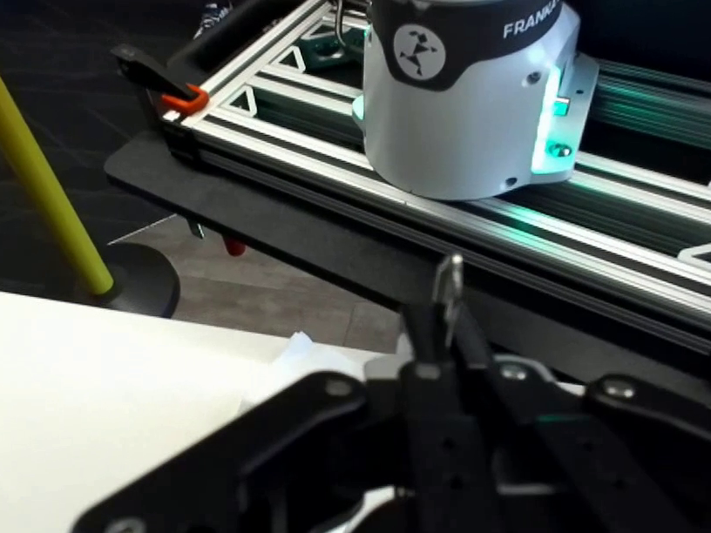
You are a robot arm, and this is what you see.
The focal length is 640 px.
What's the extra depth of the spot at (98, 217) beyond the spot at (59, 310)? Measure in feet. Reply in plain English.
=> The range offset of the spot at (98, 217) beyond the spot at (59, 310) is 4.6 feet.
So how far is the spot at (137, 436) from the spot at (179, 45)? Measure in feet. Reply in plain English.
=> The actual distance between the spot at (137, 436) and the spot at (179, 45) is close to 7.7 feet.
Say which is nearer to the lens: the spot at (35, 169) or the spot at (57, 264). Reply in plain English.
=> Of the spot at (35, 169) and the spot at (57, 264), the lower depth value goes to the spot at (35, 169).
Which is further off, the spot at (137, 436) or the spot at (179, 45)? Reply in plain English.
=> In this photo, of the spot at (137, 436) and the spot at (179, 45), the more distant one is the spot at (179, 45).
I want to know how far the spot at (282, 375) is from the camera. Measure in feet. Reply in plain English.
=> The scene depth at the spot at (282, 375) is 1.2 feet.
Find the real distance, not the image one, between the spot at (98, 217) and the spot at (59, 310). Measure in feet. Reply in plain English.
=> As the crow flies, the spot at (98, 217) to the spot at (59, 310) is 4.9 feet.
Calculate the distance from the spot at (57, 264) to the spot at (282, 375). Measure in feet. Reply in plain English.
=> The Euclidean distance from the spot at (57, 264) to the spot at (282, 375) measures 5.1 feet.
